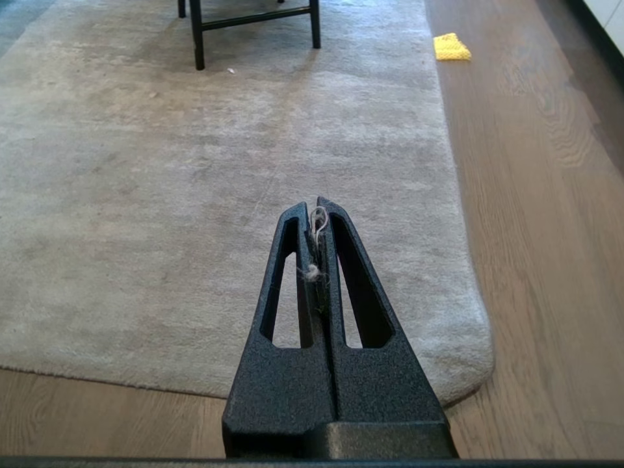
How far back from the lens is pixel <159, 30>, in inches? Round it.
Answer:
~58 inches
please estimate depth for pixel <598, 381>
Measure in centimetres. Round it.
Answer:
~77 centimetres
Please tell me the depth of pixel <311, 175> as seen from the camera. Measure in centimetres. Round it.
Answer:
~104 centimetres
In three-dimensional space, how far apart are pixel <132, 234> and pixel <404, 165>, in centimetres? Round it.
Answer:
~67 centimetres
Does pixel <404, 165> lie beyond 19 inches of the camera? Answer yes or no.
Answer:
Yes
